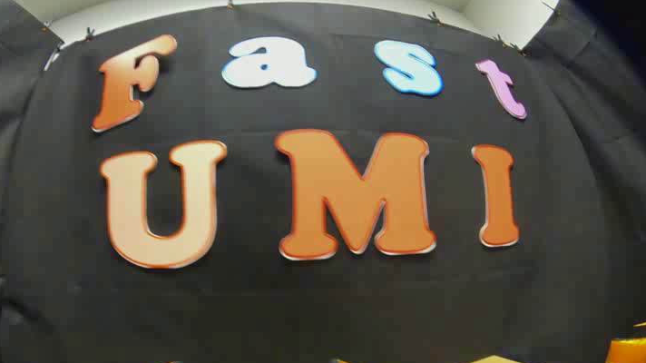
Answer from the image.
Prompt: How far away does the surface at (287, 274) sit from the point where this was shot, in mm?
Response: Approximately 600 millimetres.

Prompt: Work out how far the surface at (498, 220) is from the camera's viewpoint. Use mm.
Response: The depth is 661 millimetres.

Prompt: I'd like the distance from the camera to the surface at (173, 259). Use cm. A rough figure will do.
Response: That's 56 centimetres.

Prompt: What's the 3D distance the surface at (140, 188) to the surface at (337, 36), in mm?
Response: It comes to 729 millimetres.

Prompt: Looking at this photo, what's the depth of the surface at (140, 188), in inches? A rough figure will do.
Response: 23 inches, roughly.

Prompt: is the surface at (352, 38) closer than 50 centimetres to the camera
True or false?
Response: false

